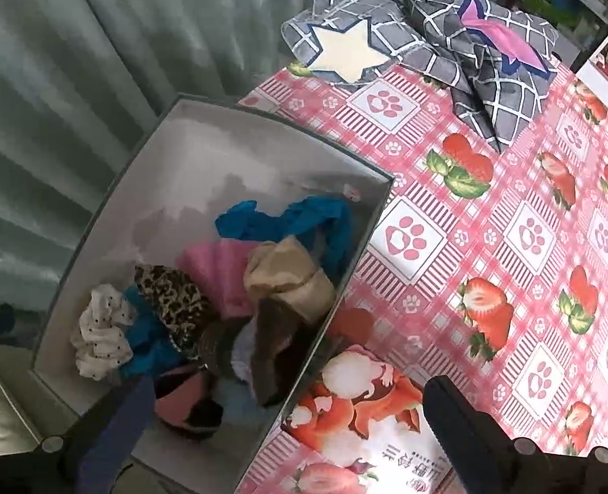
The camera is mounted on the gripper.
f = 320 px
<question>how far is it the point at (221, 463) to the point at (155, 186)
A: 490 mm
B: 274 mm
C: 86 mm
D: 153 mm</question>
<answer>B</answer>
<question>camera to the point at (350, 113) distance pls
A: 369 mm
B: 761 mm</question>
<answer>A</answer>
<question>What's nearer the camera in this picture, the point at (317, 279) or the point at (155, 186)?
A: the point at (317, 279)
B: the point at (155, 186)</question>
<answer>A</answer>
